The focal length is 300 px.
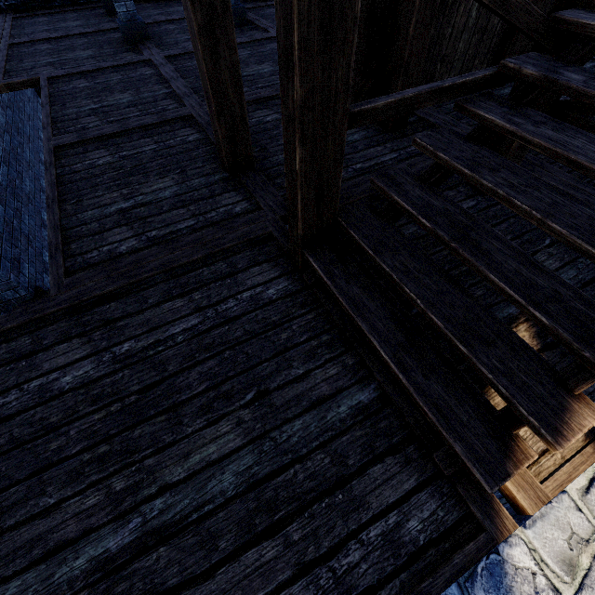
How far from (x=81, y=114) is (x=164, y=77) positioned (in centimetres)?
178

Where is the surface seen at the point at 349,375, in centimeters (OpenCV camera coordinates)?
(37, 55, 212)

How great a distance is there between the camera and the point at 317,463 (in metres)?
1.80

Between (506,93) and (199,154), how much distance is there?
5.01 meters

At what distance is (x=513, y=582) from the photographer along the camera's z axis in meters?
1.45

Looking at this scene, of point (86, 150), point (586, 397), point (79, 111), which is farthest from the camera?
point (79, 111)

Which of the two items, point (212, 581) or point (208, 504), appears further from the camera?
point (208, 504)

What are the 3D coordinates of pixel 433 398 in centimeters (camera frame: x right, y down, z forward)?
(77, 57, 168)

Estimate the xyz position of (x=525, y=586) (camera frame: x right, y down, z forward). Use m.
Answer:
(1.10, 1.40, 1.44)

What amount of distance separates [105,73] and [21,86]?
5.16 feet

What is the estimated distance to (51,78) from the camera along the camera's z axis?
5.71 metres

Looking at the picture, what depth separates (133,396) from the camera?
2.06 meters

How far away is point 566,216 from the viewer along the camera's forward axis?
5.50 ft

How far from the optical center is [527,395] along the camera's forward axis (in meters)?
1.51

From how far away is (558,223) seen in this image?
1644 mm

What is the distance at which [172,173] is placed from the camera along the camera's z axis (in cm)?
370

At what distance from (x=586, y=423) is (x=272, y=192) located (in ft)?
10.2

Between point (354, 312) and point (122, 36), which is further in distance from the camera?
point (122, 36)

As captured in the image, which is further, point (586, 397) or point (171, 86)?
point (171, 86)

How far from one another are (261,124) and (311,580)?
499 centimetres

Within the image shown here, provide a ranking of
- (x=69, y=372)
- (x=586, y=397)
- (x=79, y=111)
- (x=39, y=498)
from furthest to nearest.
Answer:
(x=79, y=111), (x=69, y=372), (x=39, y=498), (x=586, y=397)

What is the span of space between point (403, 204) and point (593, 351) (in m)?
1.33

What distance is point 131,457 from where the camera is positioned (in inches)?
72.5
